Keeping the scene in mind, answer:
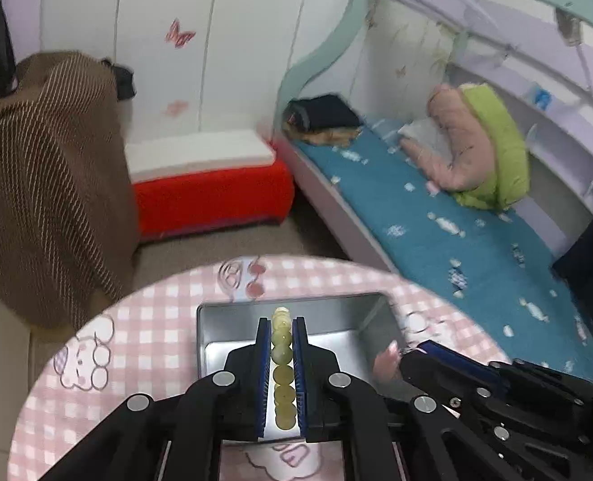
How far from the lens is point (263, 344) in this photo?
0.100m

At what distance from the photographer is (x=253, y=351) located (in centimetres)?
9.4

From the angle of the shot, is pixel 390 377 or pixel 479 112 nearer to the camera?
pixel 390 377

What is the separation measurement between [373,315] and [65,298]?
0.698m

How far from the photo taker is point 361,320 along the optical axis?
23.6 cm

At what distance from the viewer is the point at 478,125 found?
1.032m

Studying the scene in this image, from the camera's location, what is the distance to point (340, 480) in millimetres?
154

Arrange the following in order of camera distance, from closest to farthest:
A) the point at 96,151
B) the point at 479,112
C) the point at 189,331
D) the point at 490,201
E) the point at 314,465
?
the point at 314,465, the point at 189,331, the point at 96,151, the point at 479,112, the point at 490,201

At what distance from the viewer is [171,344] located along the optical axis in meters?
0.213

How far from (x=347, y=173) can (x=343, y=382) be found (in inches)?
42.47

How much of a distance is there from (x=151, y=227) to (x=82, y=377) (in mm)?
1005

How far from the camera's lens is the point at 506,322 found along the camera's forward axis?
0.681 meters

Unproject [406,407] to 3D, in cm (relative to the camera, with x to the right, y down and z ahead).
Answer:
(3.3, 4.9, 6.7)

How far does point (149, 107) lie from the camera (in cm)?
103.4

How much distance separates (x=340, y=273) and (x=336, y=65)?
1354 mm

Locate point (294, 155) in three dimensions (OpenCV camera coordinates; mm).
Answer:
(-6, -392, 1244)

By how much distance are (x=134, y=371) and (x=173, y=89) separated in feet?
4.051

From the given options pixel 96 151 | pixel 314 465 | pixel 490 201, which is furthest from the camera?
pixel 490 201

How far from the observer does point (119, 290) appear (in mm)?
636

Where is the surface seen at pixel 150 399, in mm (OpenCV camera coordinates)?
(-42, 46, 63)

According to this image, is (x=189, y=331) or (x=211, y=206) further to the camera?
(x=211, y=206)

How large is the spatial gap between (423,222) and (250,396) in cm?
101.8

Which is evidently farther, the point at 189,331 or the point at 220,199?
the point at 220,199
